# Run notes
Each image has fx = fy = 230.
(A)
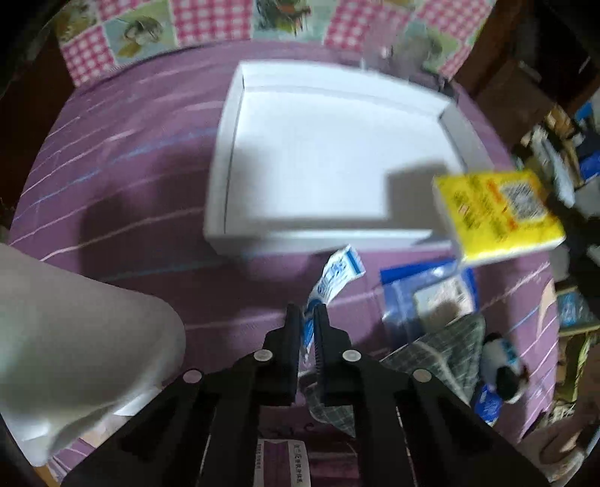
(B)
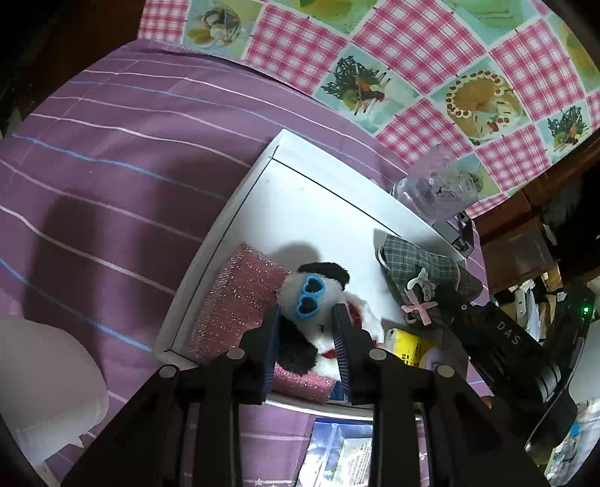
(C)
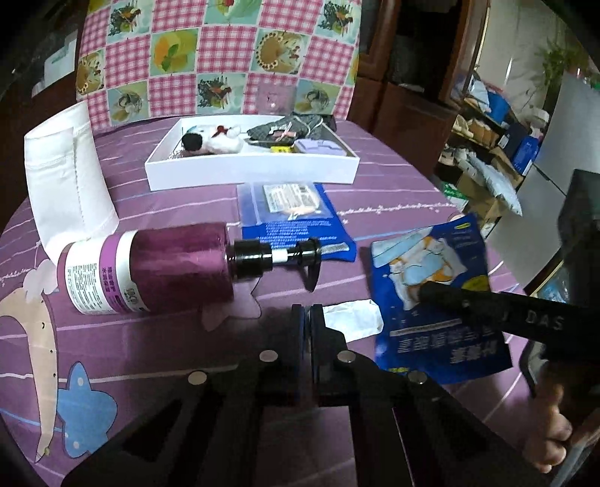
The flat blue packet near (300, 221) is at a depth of 21.7 centimeters.
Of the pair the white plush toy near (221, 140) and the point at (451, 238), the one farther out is the white plush toy near (221, 140).
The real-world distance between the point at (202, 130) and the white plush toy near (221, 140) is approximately 3.2 centimeters.
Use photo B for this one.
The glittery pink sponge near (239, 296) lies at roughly 13.3 centimeters from the camera.
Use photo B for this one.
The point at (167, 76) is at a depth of 20.1 centimeters.
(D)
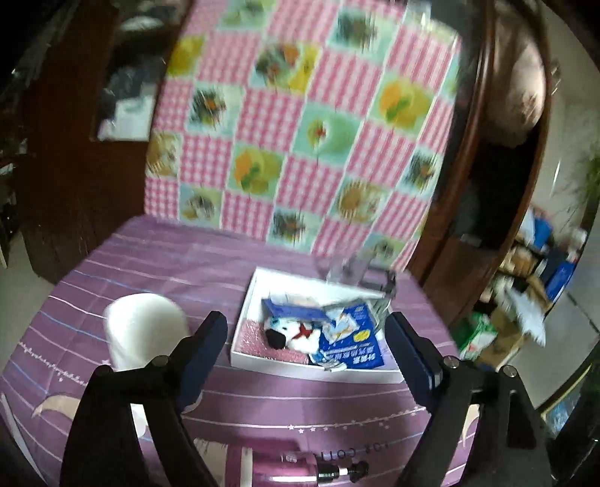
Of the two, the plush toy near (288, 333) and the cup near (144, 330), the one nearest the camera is the cup.
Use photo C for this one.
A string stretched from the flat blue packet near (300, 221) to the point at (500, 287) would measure 26.7 centimeters.
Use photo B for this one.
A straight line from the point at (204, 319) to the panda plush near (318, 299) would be 7.1 centimeters long.
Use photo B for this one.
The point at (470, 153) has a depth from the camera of 27.5 centimeters.
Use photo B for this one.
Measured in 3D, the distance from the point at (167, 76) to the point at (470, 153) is 46.7 centimeters.
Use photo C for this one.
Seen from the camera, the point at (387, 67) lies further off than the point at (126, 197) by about 25.9 centimeters.
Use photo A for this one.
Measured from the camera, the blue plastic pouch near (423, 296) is 15.1 centimeters away.
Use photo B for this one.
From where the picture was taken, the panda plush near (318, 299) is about 11.0 centimeters away.
